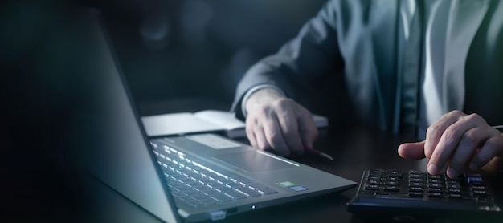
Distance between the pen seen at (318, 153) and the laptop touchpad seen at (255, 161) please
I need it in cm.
Best guess: 14 cm.
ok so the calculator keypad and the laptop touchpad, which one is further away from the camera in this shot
The laptop touchpad.
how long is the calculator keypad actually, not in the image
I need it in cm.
I'd put the calculator keypad at 16 cm.
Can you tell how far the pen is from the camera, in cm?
Approximately 143 cm.
